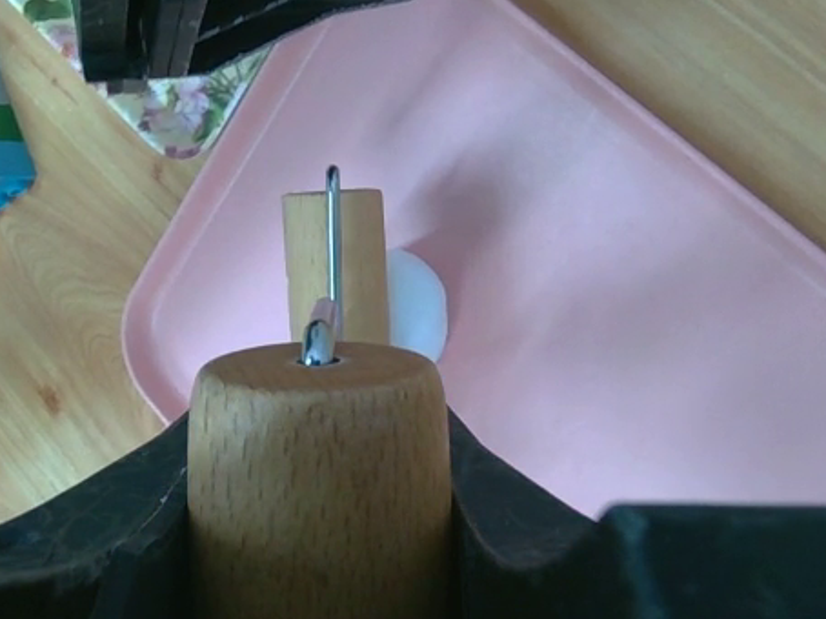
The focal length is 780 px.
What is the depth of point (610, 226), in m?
0.25
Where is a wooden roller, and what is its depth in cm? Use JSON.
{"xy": [319, 439], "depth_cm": 8.4}
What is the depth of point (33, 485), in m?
0.42
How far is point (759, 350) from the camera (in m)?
0.23
